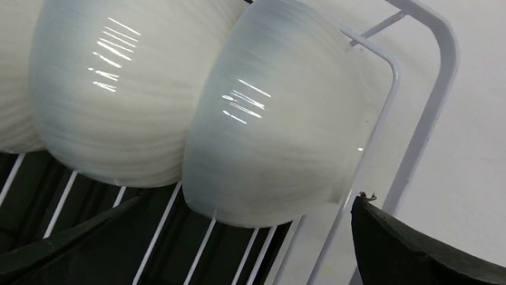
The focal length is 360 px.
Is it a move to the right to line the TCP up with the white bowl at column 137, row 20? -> No
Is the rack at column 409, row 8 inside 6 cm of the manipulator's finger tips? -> No
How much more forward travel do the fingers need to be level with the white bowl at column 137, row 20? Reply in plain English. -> In the pointing direction, the distance still to close between the jaws and the white bowl at column 137, row 20 is 3.6 cm.
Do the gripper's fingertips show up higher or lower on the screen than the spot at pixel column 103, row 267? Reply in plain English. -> The gripper's fingertips are higher in the photo.
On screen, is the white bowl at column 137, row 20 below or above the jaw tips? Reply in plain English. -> The white bowl at column 137, row 20 appears above the jaw tips in the image.
